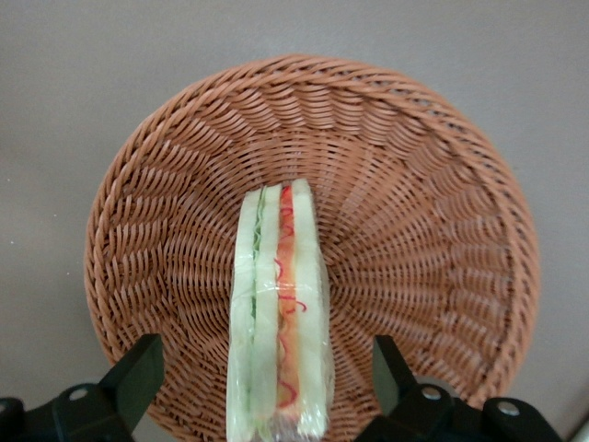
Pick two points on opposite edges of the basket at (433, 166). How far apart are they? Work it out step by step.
True size ≈ 28.2 cm
Edge pixels: (86, 248), (537, 248)
Size in the image = 537 - 86 = 451 px
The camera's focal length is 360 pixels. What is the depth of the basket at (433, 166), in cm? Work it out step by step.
Distance = focal length * true size / size in the image = 360 * 28.2 / 451 = 22.5 cm
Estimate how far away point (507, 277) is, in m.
0.219
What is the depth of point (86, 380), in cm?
32.0
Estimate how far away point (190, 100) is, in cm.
20.8
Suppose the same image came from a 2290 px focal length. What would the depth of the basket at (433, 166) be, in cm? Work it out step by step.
Distance = focal length * true size / size in the image = 2290 * 28.2 / 451 = 143.2 cm
